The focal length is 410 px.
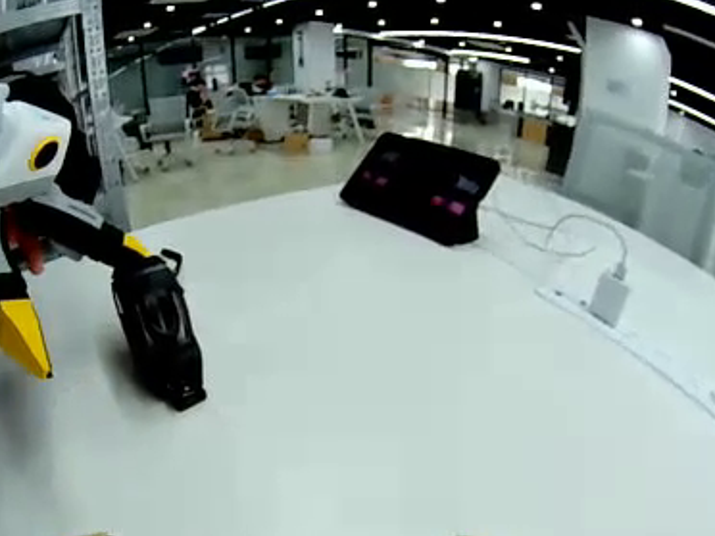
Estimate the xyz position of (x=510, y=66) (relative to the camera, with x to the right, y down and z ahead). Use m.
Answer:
(2.212, -2.860, 4.923)

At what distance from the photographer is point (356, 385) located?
0.291m

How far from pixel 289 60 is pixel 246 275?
230.78 inches

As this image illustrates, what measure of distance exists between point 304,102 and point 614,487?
516.7 centimetres

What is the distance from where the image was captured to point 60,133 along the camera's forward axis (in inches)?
8.06

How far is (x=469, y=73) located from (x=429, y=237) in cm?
557.5

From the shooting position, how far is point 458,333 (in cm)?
35.8

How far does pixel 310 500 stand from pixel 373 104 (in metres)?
5.663

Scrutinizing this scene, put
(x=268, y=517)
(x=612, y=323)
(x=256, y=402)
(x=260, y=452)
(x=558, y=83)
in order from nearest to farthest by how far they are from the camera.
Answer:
1. (x=268, y=517)
2. (x=260, y=452)
3. (x=256, y=402)
4. (x=612, y=323)
5. (x=558, y=83)

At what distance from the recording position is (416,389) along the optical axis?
0.291 metres

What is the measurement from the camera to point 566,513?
0.630 ft

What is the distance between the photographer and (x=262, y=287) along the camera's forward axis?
41.4cm

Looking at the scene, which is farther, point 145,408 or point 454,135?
point 454,135

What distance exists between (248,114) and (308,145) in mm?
1130

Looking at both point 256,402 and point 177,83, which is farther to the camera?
point 177,83

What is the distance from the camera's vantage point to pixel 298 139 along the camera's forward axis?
175.16 inches

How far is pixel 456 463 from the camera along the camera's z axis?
232 mm

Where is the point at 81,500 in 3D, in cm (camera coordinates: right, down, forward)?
(-16.5, 13.8, 17.4)

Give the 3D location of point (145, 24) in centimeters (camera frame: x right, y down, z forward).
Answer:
(-270.0, -363.4, 443.7)

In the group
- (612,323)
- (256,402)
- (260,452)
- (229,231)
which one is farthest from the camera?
(229,231)

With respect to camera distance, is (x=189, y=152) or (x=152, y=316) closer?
(x=152, y=316)

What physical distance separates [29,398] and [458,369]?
36.0 centimetres

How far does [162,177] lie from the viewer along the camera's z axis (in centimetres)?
370.4
